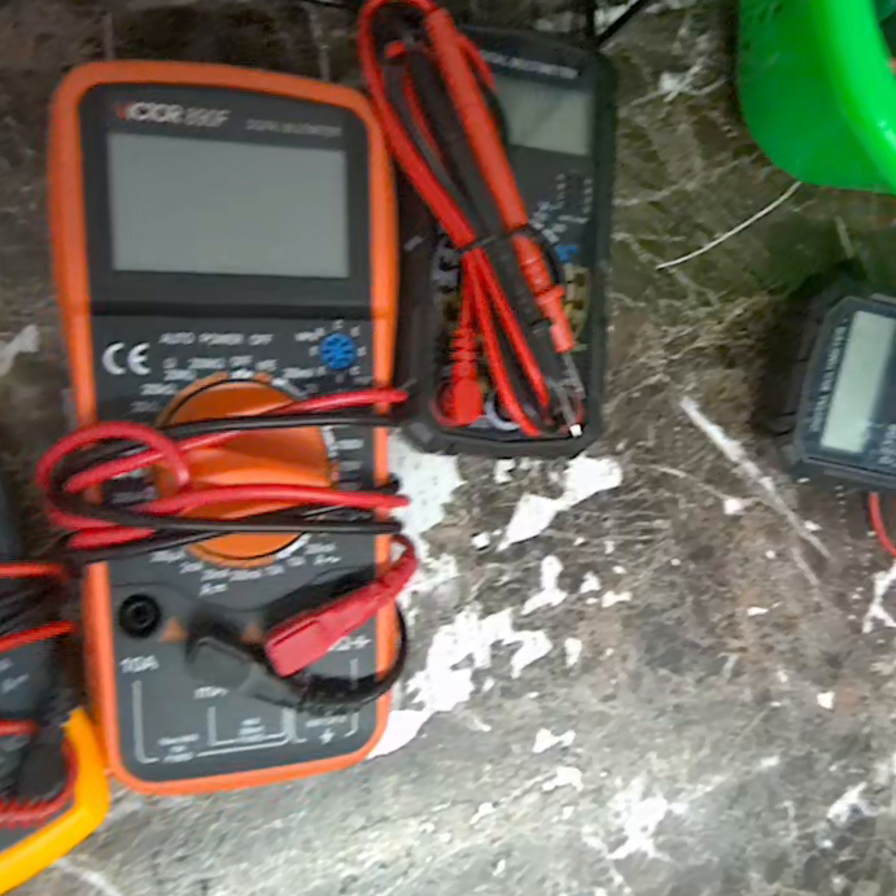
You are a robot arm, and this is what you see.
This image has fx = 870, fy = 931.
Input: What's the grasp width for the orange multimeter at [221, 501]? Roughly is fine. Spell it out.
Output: Eight centimetres
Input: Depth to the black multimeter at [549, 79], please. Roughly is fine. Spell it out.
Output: Twenty-six centimetres
